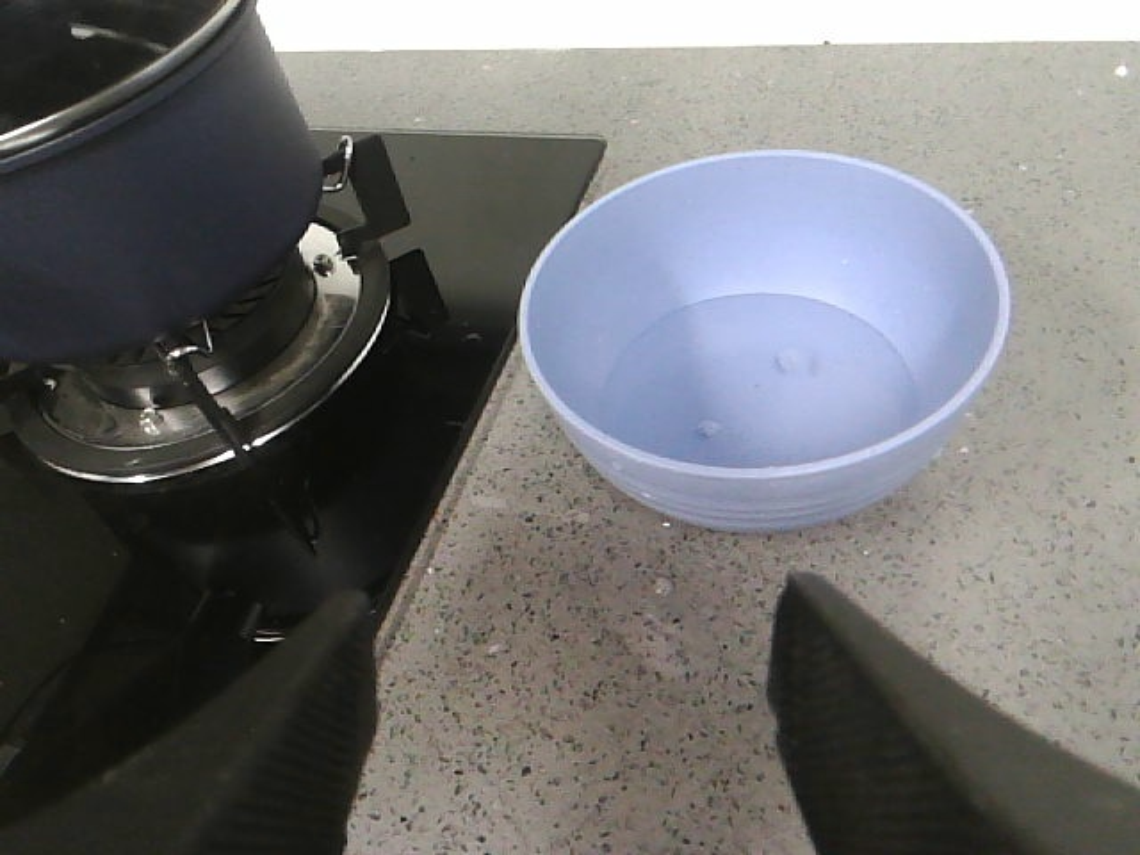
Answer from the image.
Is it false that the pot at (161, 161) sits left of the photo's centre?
no
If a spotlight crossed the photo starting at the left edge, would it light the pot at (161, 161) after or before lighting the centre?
before
